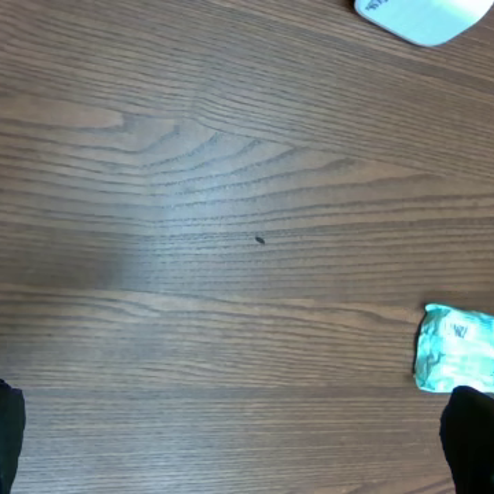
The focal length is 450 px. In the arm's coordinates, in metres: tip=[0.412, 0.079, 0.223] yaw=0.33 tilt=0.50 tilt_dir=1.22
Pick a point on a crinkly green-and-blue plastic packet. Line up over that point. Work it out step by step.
Crinkly green-and-blue plastic packet: pixel (465, 338)
Where the gripper would land: (118, 271)
Gap right in the picture: about 0.300 m
Gap up in the picture: about -0.066 m
Picture right, in the arm's axes = (cos(yaw), sin(yaw)) = (cos(0.33), sin(0.33)) = (0.946, 0.324)
Picture up, in the arm's axes = (-sin(yaw), cos(yaw)) = (-0.324, 0.946)
Move = gap right * picture right + gap up * picture up = 0.300 * (0.946, 0.324) + (-0.066) * (-0.324, 0.946) = (0.305, 0.035) m
Goal = tip + move = (0.412, 0.079) + (0.305, 0.035) = (0.717, 0.114) m
Distance to move = sqrt(0.305^2 + 0.035^2) = 0.307 m
Lined up before the move (within 0.02 m)? 0.307 >= 0.02, so no
